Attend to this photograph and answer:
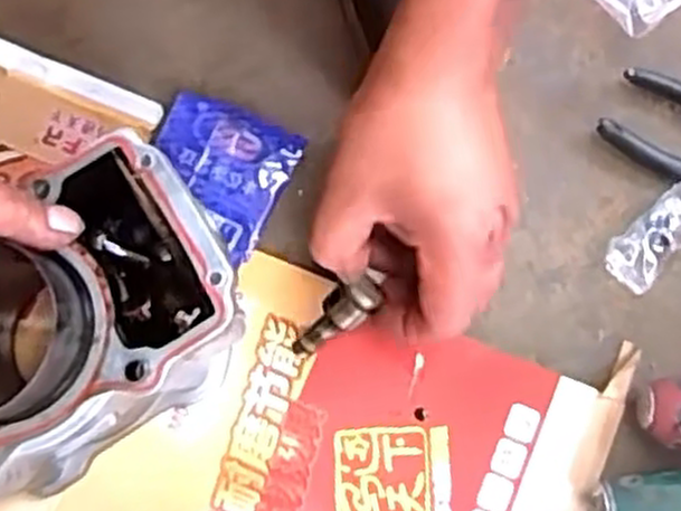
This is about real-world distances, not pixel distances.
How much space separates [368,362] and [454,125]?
0.15 metres

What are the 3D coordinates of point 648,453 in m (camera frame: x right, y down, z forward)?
(0.161, 0.103, 0.443)

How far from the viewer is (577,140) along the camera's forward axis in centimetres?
45.8

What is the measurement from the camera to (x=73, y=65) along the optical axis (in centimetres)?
49.1

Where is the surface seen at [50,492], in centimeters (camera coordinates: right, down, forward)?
(-13.8, 11.4, 45.9)

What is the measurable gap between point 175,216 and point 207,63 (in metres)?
0.13

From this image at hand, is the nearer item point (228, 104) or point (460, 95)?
point (460, 95)

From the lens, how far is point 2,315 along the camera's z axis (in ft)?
1.55

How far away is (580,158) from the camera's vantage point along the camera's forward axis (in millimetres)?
457

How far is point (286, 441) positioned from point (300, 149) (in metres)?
0.15

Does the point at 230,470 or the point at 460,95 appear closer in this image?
the point at 460,95

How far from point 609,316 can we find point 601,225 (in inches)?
1.93

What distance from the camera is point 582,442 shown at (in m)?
0.43

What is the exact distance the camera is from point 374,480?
1.466ft

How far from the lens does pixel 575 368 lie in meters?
0.44

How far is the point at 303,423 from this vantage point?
452 millimetres

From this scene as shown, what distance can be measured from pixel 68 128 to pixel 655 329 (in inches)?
13.00

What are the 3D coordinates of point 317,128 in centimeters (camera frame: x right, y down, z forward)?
(-1.1, -7.0, 46.9)

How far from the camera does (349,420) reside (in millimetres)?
453

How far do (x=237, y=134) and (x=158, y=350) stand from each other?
136 millimetres
